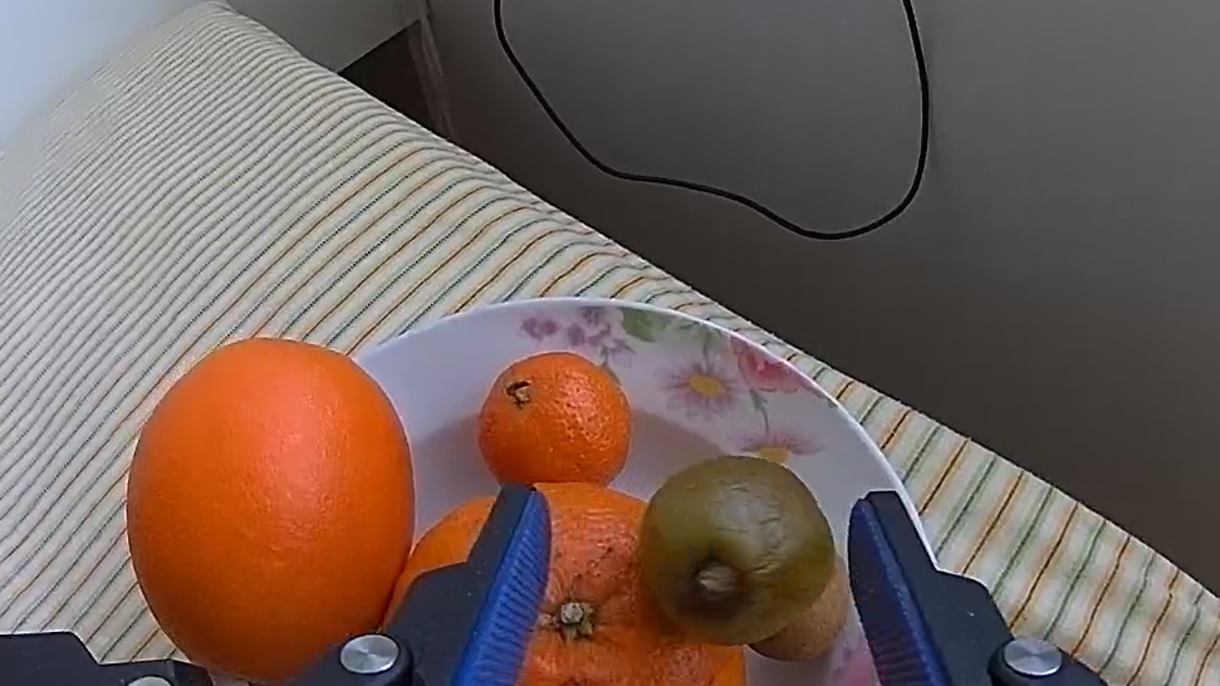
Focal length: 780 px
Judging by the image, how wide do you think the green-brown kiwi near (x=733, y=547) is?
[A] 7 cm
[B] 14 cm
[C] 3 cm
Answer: [C] 3 cm
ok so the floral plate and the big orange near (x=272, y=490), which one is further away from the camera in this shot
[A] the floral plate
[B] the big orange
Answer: [A] the floral plate
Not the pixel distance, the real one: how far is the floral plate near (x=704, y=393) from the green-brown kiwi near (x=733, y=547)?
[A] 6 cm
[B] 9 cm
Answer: [B] 9 cm
